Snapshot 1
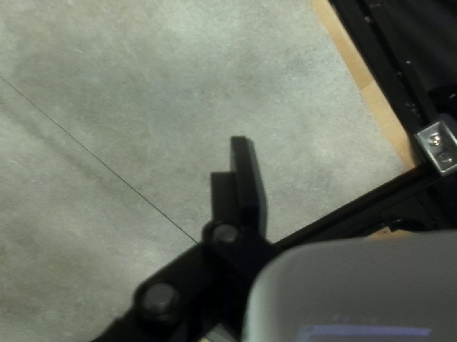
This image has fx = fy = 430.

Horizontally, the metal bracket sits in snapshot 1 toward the right.
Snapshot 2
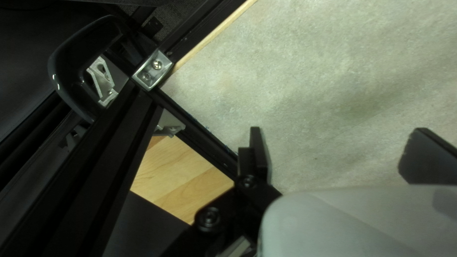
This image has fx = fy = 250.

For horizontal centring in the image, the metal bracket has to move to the right.
